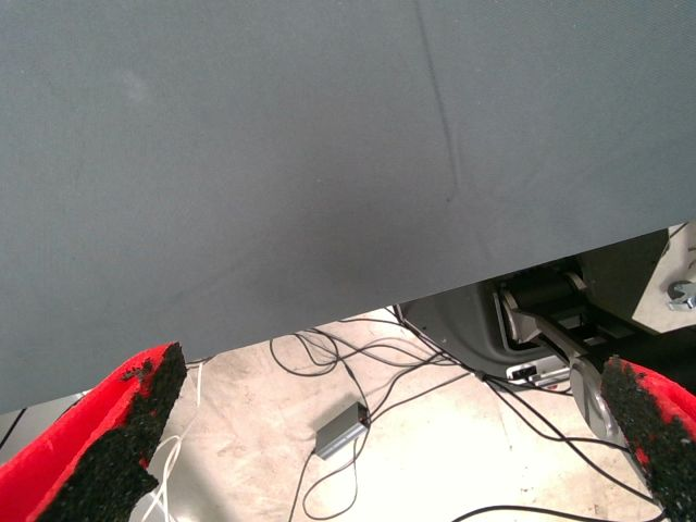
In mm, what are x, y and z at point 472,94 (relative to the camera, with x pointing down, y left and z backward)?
(-107, -73, -263)

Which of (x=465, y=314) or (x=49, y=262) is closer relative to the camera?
(x=49, y=262)

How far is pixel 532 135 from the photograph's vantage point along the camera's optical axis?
0.902ft

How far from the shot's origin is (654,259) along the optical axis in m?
0.994

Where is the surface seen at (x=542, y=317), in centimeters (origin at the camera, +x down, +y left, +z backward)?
(10.5, -39.1, -88.4)

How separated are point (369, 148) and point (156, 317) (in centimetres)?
20.2

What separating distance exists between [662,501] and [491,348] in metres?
1.064

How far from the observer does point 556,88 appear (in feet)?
0.865

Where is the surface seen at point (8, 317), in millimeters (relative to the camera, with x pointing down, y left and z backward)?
(38, 260, -315)

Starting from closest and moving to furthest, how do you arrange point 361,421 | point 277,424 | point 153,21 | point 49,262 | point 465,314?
point 153,21, point 49,262, point 465,314, point 361,421, point 277,424

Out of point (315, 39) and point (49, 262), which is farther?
point (49, 262)

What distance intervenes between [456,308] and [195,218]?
85.1cm

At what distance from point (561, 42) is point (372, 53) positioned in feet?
0.375

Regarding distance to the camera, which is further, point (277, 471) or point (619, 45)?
point (277, 471)

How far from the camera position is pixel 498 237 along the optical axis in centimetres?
30.5

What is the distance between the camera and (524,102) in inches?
10.49

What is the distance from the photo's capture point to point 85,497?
6.2cm

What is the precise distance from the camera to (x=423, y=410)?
5.427ft

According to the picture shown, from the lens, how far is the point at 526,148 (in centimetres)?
27.9

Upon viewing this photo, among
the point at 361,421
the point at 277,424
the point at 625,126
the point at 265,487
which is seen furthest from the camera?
the point at 265,487

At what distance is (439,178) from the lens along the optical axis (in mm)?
285

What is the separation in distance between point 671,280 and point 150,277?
5.318ft

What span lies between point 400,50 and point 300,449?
1.754 meters
